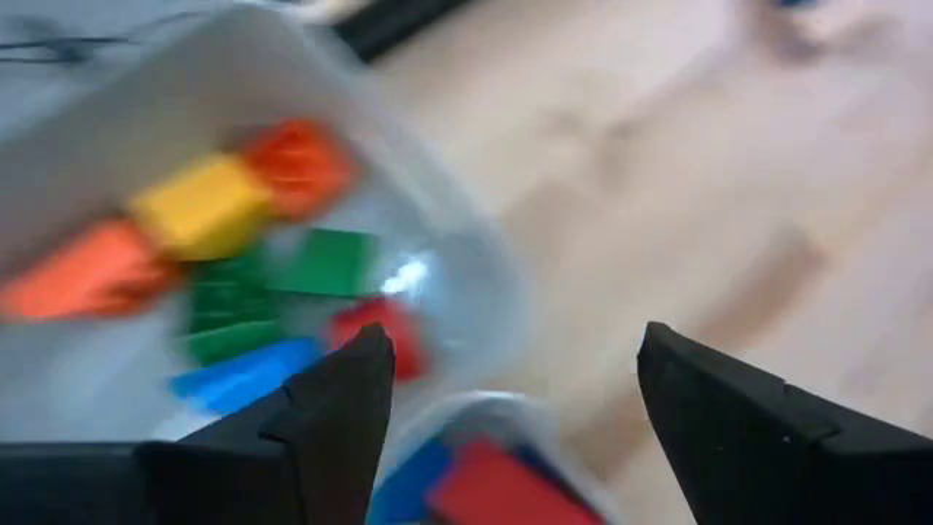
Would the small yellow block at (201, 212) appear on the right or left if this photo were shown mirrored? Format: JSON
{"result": "right"}
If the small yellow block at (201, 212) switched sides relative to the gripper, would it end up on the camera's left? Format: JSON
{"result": "no"}
